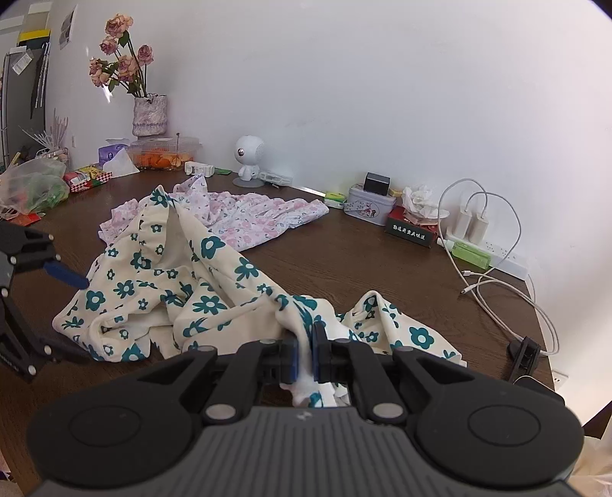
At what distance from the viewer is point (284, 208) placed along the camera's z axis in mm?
566

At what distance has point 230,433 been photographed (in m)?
0.05

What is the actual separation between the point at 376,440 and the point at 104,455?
0.05 m

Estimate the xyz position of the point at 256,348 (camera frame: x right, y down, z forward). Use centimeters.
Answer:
(-1.7, 3.0, 9.3)

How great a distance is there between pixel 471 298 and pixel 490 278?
10.3cm

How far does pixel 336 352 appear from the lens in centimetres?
10.2

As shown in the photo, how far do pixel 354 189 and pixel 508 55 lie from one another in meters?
0.50

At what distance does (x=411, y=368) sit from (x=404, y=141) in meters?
0.62

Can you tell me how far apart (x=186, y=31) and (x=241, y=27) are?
0.893ft

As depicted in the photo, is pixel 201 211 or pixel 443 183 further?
pixel 443 183

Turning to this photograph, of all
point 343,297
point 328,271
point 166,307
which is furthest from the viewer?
point 328,271

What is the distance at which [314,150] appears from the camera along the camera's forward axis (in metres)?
0.70

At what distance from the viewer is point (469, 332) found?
348 millimetres

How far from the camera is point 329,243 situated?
51.0 centimetres

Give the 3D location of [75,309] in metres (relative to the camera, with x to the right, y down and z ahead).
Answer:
(-0.269, 0.058, 0.251)

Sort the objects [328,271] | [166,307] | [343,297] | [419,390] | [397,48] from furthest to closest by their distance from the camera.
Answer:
[397,48] > [328,271] > [343,297] > [166,307] > [419,390]

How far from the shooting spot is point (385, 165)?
632 millimetres

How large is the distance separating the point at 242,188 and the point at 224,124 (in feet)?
0.87

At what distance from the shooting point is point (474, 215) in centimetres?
54.1

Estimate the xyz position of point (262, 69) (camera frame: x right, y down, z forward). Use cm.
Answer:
(-12.1, -52.7, 66.0)

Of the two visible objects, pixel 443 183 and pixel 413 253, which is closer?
pixel 413 253

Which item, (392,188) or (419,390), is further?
(392,188)

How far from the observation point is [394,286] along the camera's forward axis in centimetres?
42.3
